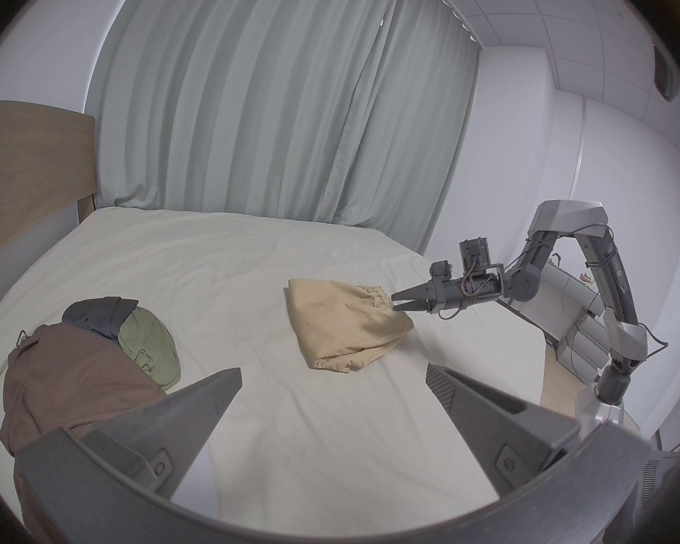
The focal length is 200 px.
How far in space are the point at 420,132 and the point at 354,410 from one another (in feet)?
6.288

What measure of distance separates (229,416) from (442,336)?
0.530 meters

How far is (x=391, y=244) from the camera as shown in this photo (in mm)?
1384

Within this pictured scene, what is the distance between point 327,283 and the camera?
1.696 ft

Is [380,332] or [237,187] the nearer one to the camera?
[380,332]

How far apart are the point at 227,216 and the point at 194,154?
38.7cm

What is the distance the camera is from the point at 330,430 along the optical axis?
236mm

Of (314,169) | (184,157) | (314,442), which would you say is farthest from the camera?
(314,169)

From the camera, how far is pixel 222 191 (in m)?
0.970

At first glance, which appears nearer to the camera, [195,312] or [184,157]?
[195,312]

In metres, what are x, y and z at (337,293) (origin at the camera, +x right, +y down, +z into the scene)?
(-0.007, 0.052, 0.495)

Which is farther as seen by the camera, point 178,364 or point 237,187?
point 237,187

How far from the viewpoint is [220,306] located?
1.248ft

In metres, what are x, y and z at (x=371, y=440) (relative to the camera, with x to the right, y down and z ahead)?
(0.049, 0.245, 0.235)

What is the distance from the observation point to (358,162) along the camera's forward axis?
4.315ft

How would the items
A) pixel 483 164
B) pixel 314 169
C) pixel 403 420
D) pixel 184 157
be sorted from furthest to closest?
pixel 483 164 → pixel 314 169 → pixel 184 157 → pixel 403 420

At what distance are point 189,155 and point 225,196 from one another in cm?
31.1

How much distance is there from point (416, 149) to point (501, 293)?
5.338ft

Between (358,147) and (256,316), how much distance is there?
1.321 m

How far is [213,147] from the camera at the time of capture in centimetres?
80.5

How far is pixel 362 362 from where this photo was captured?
344mm

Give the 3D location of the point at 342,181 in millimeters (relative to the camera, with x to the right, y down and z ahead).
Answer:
(24, -623, 1293)

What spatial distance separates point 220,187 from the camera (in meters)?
0.955
